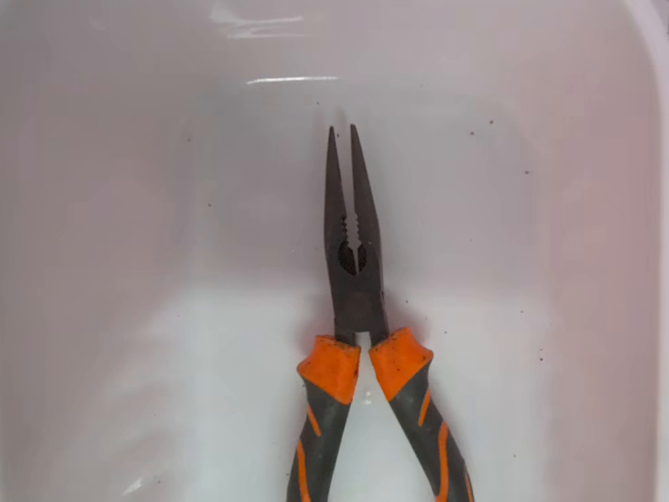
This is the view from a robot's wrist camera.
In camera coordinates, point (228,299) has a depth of 0.170 metres.
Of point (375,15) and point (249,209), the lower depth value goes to point (375,15).
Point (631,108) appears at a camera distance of 0.097 metres.
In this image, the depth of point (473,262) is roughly 0.154 metres.
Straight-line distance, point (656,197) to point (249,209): 0.127 metres.
